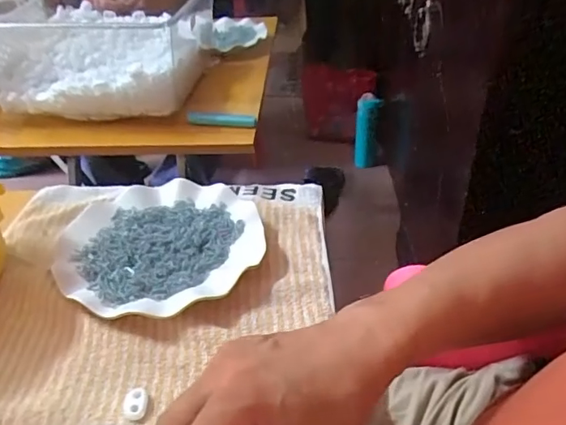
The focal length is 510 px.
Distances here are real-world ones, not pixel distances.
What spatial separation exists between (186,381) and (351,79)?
136.5 cm

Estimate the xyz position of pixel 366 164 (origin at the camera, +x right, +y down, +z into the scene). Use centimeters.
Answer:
(24.8, -14.4, 152.6)

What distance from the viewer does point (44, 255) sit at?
1.534 ft

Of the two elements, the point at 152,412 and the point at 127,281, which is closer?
the point at 152,412

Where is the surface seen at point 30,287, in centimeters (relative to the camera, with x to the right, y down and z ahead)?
(-21.8, 6.5, 44.0)

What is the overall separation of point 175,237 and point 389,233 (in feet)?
3.230

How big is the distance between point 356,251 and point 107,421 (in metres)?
1.052

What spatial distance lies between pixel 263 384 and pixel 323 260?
228 millimetres

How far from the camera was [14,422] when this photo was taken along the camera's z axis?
0.345 m

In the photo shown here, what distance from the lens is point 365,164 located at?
152.5 centimetres

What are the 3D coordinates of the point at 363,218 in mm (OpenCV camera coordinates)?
(222, 17, 1408)

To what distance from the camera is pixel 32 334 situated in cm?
40.4

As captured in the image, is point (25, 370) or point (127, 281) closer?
point (25, 370)

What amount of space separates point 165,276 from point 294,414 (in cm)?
21.7

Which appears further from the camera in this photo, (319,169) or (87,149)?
(319,169)

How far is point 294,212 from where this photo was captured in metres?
0.519

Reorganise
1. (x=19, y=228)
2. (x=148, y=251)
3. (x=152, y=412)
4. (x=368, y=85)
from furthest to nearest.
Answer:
(x=368, y=85), (x=19, y=228), (x=148, y=251), (x=152, y=412)

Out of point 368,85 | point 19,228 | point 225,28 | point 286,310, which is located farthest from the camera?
point 368,85

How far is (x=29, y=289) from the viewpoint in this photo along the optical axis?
0.439m

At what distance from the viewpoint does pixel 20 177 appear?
1022 millimetres

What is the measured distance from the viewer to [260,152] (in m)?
1.704

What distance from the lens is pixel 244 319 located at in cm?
40.4
